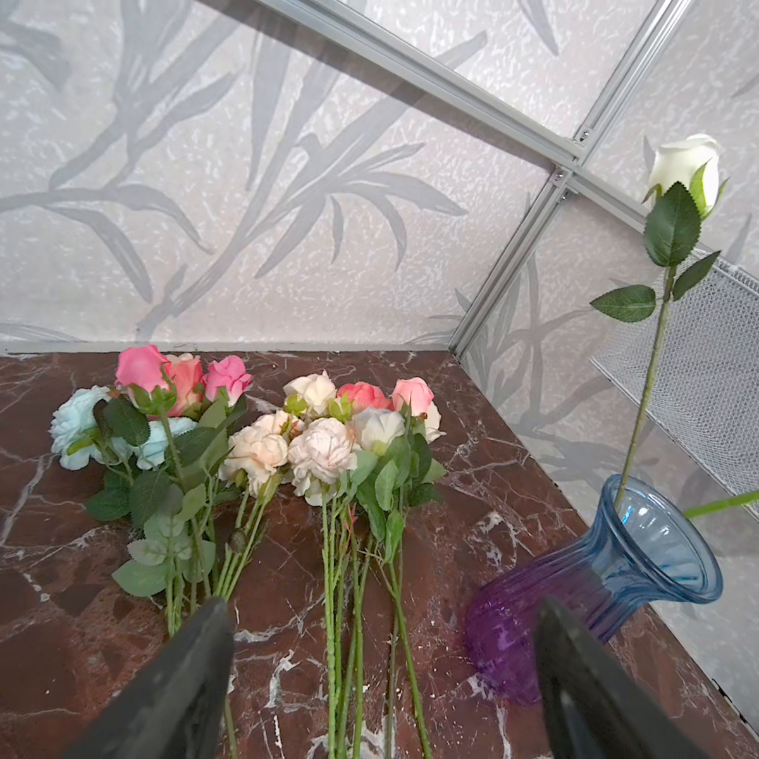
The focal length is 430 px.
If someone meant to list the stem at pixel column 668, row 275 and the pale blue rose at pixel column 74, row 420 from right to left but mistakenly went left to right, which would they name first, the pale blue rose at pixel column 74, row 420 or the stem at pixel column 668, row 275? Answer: the pale blue rose
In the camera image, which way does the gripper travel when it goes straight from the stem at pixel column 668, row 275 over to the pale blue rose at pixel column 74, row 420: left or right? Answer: left
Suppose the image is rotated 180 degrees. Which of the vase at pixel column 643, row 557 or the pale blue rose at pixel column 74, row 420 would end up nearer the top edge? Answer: the vase
